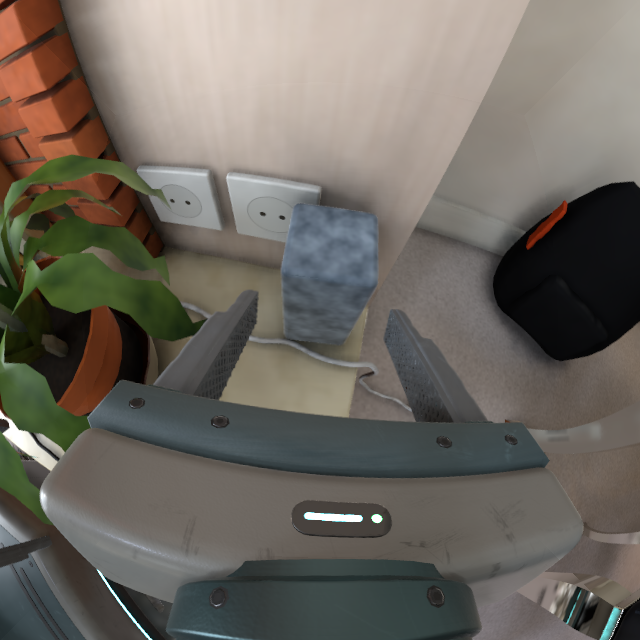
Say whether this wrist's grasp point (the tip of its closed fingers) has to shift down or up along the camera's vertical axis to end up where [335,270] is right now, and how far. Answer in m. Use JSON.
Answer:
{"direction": "up", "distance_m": 0.031}

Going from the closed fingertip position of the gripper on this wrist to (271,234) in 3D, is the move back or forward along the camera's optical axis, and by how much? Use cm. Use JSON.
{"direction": "forward", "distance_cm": 8.9}

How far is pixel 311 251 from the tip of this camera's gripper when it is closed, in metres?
0.046

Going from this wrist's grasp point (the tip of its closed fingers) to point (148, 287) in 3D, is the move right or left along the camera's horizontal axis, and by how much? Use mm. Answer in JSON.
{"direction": "left", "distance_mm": 95}

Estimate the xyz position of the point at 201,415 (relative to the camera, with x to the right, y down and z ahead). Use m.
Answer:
(-0.030, 0.024, 0.070)

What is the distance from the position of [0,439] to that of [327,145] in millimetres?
273

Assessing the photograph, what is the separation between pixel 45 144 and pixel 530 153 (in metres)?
0.731

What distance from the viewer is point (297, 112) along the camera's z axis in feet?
0.566

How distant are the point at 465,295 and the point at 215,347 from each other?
653 millimetres

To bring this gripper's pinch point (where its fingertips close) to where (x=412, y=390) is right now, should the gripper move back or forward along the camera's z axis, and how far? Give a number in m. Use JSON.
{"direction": "back", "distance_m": 0.066}

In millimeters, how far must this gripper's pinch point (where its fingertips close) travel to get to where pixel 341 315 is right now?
54

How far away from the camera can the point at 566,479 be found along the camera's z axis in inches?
19.58

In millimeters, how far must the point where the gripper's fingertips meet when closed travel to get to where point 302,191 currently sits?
107

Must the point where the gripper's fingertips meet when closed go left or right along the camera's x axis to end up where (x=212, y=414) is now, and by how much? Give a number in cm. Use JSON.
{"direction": "left", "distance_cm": 2.9}

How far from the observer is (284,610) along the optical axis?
2.6cm

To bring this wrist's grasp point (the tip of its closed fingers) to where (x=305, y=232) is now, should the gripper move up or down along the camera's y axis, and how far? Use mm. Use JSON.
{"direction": "up", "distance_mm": 61}

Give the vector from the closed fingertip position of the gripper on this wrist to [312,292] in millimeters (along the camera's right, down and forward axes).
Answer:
(-8, -18, 17)

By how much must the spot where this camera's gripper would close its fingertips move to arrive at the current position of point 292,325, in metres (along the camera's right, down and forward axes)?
(-0.029, 0.008, 0.086)

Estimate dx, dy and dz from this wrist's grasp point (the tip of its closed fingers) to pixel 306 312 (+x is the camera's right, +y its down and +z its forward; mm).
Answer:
(-14, -4, 53)

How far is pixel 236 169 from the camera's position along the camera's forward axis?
0.232m
